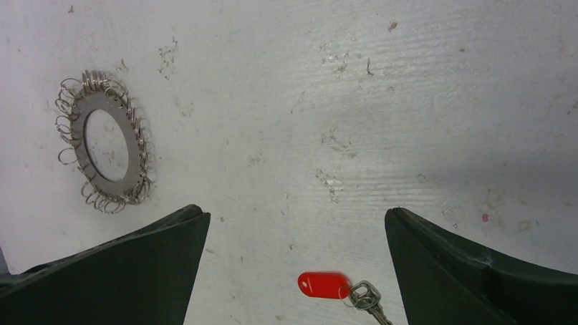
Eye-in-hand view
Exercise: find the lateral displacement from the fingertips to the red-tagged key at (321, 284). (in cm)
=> Right by 2 centimetres.
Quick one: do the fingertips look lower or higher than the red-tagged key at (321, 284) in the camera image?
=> Higher.
